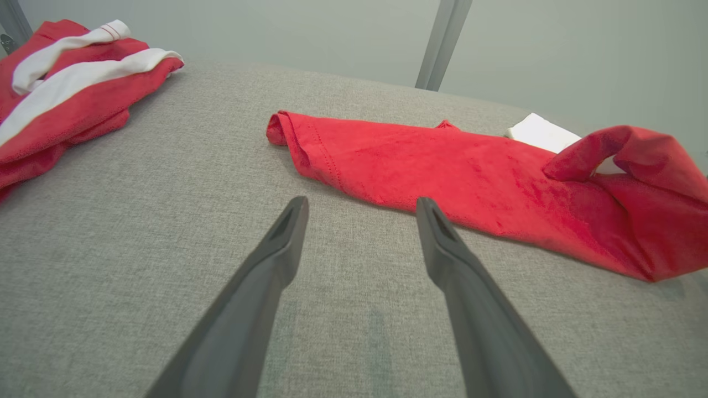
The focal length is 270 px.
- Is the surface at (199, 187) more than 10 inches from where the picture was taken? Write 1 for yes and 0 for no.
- 0
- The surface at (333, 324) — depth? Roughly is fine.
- 6 inches
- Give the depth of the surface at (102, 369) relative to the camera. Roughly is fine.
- 4 inches
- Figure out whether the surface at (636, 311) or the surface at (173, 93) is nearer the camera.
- The surface at (636, 311)
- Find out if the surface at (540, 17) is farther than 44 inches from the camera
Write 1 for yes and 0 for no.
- 0
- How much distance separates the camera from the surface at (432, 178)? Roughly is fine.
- 8 inches
